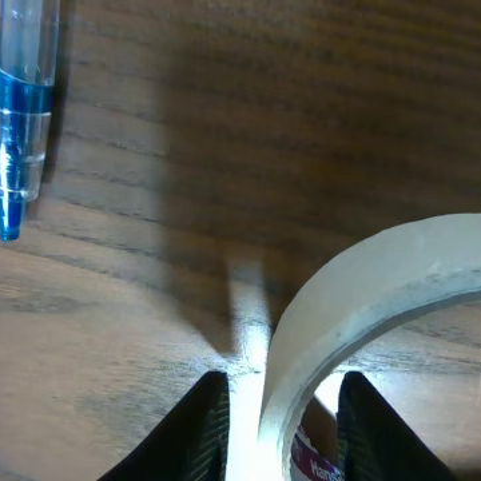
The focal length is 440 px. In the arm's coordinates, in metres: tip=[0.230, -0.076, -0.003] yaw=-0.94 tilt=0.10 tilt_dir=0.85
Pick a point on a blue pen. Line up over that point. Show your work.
Blue pen: at (11, 58)
Where the gripper would land: (274, 394)
Offset right in the picture ≈ -0.046 m
Offset up in the picture ≈ 0.068 m
Picture right, in the arm's axes = (cos(yaw), sin(yaw)) = (cos(-0.94), sin(-0.94)) = (0.590, -0.808)
Picture up, in the arm's axes = (-sin(yaw), cos(yaw)) = (0.808, 0.590)
Move = offset right × picture right + offset up × picture up = -0.046 × (0.590, -0.808) + 0.068 × (0.808, 0.590) = (0.028, 0.077) m
New position = tip + move = (0.230, -0.076) + (0.028, 0.077) = (0.258, 0.001) m
Distance to move = √(0.028² + 0.077²) = 0.082 m
Lined up already (within 0.02 m)? 0.082 ≥ 0.02, so no
